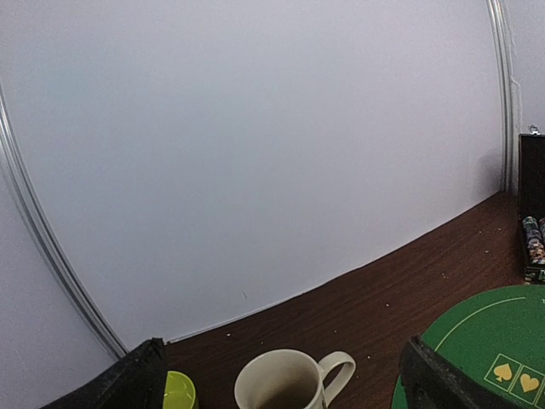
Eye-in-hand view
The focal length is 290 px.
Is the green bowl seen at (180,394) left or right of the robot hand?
left
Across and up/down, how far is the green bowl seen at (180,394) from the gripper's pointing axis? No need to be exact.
16 cm left, 34 cm down
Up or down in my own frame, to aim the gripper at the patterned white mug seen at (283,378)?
down
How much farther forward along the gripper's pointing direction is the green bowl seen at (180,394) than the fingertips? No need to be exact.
16 cm
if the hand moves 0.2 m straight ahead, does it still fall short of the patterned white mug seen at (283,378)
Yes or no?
no
